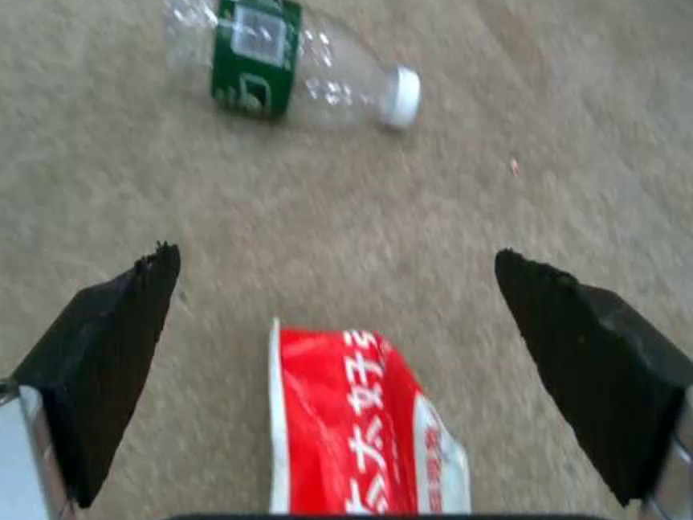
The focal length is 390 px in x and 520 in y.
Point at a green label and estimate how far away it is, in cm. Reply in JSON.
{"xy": [258, 27], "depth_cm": 24.8}
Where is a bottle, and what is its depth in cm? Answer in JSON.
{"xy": [274, 57], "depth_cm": 25.6}
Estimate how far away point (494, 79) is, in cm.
36.9
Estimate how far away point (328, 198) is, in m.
0.271
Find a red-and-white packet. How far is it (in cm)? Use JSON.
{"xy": [362, 445], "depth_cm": 17.8}
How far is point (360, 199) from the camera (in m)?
0.276
